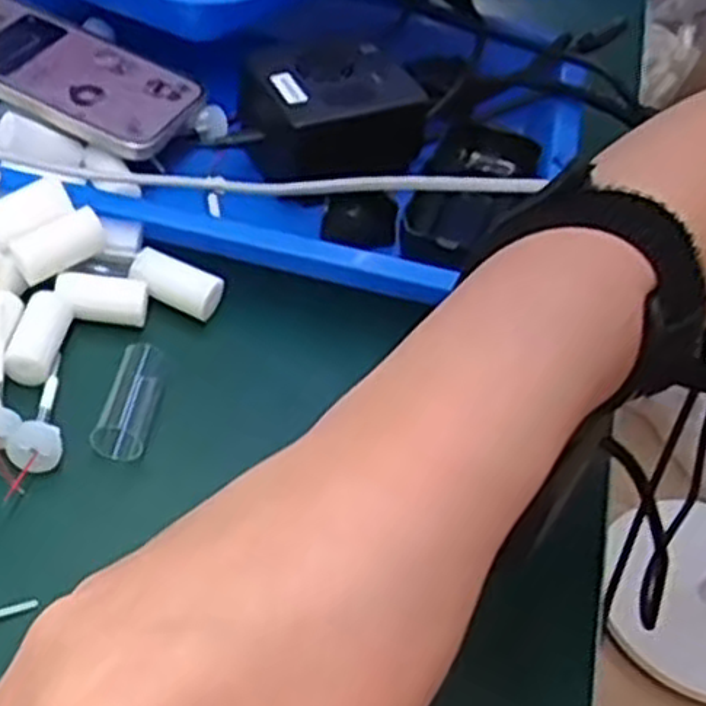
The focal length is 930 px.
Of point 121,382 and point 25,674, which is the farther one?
point 121,382

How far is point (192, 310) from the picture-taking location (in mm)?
432

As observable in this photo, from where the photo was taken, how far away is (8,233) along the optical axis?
0.406 m

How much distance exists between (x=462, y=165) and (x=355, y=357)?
0.161 meters

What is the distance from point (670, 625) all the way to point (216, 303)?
40.43 inches

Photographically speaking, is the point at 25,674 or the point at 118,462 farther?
the point at 118,462

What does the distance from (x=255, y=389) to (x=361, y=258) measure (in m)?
0.078

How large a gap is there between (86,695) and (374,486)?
6.5 centimetres

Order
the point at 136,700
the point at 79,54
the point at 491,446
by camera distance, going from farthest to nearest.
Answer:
1. the point at 79,54
2. the point at 491,446
3. the point at 136,700

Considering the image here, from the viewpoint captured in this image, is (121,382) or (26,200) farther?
(26,200)

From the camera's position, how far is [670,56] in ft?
5.568

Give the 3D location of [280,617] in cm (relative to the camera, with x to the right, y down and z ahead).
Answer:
(-1.3, 4.7, 16.3)

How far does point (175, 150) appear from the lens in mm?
512

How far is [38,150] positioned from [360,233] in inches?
6.71

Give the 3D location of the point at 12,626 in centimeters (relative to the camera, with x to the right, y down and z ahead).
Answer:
(-12.0, 9.6, 30.8)

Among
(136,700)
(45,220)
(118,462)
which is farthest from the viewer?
(45,220)

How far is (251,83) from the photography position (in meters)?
0.505

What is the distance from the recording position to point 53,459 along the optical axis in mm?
355

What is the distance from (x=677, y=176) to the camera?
0.293 m

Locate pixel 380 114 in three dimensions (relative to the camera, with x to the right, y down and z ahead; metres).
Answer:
(0.012, -0.118, 0.495)

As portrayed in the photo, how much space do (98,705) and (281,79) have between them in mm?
391

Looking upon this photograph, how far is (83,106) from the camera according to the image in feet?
1.573

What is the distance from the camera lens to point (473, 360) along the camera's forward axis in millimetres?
197
